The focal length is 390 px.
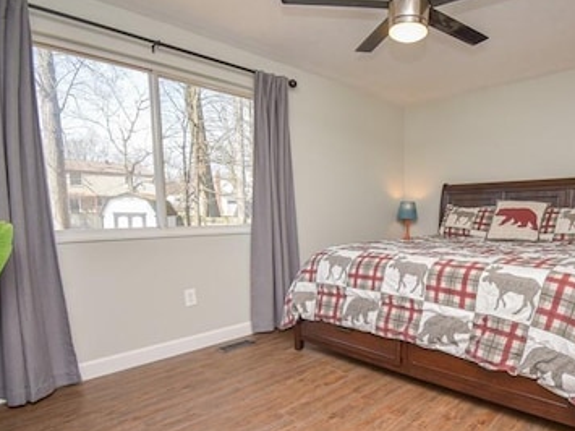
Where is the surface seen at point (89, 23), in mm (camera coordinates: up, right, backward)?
(1148, -1137, -2843)

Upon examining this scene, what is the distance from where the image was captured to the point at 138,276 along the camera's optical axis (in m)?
2.99

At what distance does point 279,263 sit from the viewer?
3489 millimetres

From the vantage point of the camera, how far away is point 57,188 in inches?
111

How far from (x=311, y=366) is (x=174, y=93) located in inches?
89.6

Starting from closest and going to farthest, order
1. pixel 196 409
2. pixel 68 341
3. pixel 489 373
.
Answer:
pixel 489 373, pixel 196 409, pixel 68 341

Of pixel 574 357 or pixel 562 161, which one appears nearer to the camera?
pixel 574 357

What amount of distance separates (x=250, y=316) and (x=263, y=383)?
108 centimetres

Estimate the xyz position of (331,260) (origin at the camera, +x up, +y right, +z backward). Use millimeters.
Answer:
(-323, 331, -2675)

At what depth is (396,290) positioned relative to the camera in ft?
7.15

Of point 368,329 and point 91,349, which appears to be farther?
point 91,349

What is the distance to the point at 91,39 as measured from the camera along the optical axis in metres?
2.89

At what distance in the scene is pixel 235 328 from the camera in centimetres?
339

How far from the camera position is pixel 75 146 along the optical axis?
2.87m

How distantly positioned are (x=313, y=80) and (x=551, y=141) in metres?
2.43

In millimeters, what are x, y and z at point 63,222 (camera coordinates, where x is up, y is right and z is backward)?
(-76, -1334, -2819)

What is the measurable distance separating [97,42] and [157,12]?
0.45 metres

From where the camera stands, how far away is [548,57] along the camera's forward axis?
3056 millimetres

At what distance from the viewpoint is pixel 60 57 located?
2859 millimetres

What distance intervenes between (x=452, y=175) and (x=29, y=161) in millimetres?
3748

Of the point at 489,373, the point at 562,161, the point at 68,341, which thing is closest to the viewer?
the point at 489,373

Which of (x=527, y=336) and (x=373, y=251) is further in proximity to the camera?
(x=373, y=251)

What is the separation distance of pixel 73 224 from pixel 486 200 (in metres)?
3.56
